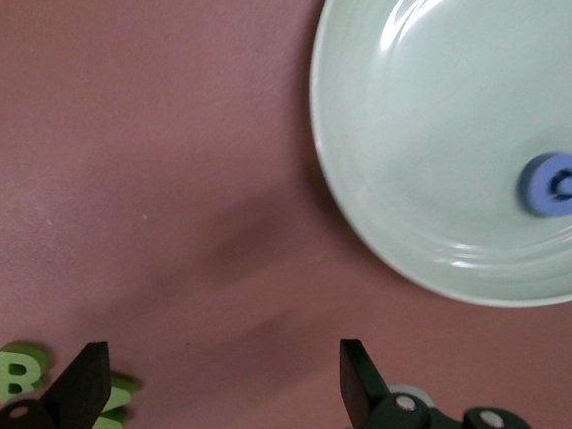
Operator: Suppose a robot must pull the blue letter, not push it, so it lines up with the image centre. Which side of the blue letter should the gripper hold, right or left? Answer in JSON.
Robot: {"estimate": "left"}
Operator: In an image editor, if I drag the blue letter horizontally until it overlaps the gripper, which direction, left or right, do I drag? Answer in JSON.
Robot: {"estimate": "left"}
